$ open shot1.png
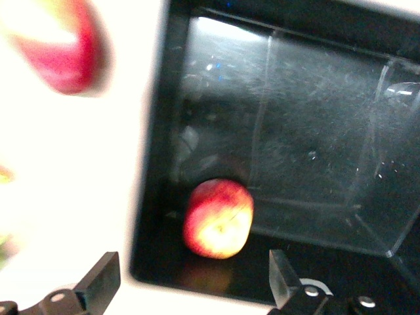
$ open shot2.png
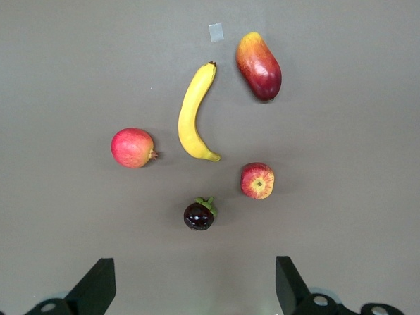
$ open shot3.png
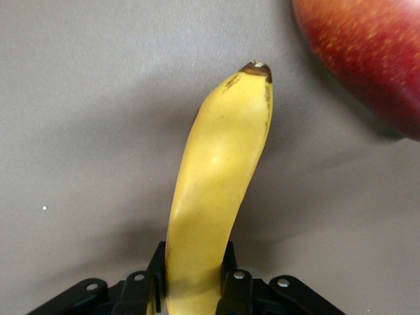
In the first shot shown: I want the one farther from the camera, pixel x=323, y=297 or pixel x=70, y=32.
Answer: pixel x=70, y=32
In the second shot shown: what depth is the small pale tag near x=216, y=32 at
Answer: about 50.7 cm
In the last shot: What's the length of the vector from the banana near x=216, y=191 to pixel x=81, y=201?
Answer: about 8.9 cm
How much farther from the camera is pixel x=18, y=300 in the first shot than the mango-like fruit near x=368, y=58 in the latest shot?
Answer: 27.5 cm
